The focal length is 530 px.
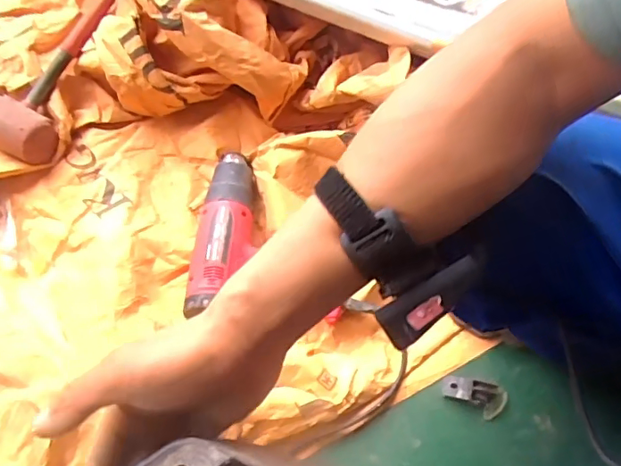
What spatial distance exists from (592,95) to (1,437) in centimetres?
59.6

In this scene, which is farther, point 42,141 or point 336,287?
point 42,141

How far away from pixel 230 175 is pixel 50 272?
257 millimetres

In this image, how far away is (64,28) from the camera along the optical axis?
86.0 cm

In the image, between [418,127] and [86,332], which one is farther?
[86,332]

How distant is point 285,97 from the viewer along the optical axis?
2.410 ft

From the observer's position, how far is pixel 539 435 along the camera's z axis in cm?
60.8

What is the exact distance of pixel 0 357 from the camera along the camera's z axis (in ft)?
1.837

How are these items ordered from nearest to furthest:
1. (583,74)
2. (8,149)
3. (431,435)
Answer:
(583,74) → (431,435) → (8,149)

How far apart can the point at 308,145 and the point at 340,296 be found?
409 mm

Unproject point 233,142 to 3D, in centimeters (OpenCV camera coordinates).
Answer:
(-11.5, -13.5, 79.4)

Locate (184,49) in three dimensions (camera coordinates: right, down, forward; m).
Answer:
(-0.165, -0.240, 0.698)

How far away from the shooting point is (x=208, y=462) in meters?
0.294

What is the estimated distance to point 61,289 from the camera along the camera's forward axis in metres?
0.653

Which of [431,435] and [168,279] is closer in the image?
[431,435]

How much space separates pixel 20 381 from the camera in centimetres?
54.7

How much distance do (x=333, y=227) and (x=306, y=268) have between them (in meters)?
0.028

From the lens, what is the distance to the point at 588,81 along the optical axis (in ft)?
0.935

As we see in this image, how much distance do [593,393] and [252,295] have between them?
0.469 metres

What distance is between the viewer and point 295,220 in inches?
12.56

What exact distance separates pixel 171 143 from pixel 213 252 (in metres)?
0.241

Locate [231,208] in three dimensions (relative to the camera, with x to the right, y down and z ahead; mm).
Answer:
(-100, -31, 672)

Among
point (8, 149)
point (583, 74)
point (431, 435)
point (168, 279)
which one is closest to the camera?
point (583, 74)
